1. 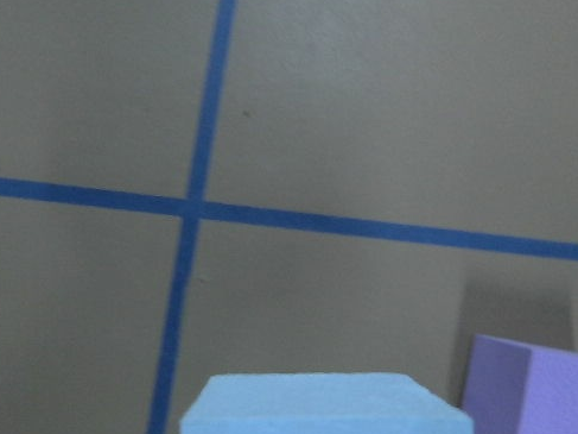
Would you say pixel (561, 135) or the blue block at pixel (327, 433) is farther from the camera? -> The farther one is pixel (561, 135).
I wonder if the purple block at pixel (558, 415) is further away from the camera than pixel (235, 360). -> no
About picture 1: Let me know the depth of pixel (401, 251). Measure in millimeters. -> About 307 mm from the camera.
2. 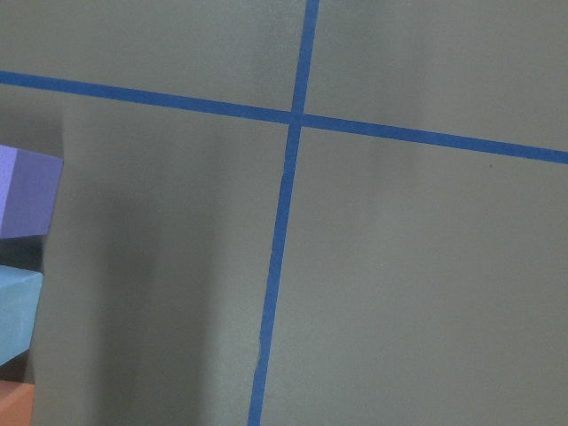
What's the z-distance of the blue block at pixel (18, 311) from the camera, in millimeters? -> About 299 mm from the camera.
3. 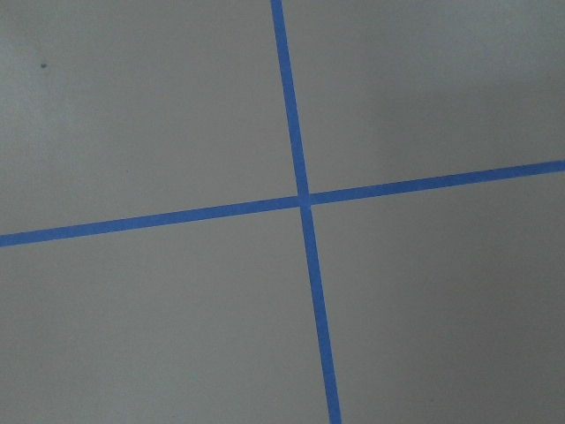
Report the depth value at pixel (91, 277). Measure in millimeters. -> That's 358 mm.
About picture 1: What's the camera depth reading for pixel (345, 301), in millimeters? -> Roughly 301 mm from the viewpoint.
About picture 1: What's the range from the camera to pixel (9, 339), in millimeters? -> I'd estimate 280 mm.
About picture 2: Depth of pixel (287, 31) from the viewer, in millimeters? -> The depth is 329 mm.
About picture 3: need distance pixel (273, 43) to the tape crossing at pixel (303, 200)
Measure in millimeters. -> 146 mm
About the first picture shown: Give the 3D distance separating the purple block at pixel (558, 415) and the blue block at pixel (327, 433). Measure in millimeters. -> Close to 181 mm.
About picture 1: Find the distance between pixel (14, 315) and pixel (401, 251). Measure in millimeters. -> approx 210 mm
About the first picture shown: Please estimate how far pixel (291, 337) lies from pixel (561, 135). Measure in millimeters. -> approx 195 mm
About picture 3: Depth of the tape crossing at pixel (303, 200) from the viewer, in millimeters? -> That's 362 mm.
